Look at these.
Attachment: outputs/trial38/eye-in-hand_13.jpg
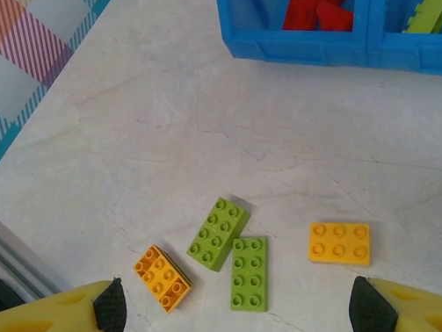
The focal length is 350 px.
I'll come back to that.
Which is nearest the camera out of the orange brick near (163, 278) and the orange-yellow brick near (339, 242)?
The orange-yellow brick.
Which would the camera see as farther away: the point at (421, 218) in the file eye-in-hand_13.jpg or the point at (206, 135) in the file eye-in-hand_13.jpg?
The point at (206, 135) in the file eye-in-hand_13.jpg.
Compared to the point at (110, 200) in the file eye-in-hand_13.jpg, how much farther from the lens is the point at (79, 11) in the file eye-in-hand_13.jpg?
229 millimeters.
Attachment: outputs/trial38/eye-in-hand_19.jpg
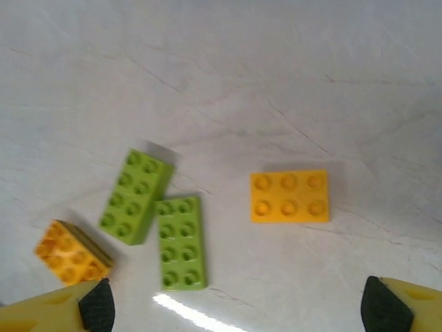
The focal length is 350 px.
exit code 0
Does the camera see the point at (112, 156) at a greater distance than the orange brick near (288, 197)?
Yes.
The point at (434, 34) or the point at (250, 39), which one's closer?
The point at (434, 34).
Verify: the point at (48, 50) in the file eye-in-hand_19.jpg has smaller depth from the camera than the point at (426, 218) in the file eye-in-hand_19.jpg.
No.
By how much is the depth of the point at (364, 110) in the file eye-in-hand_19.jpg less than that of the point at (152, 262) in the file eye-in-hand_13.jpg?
125 millimeters.
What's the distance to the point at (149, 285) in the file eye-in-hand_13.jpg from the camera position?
333 millimeters.
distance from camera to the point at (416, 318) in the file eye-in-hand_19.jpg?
66 millimeters.
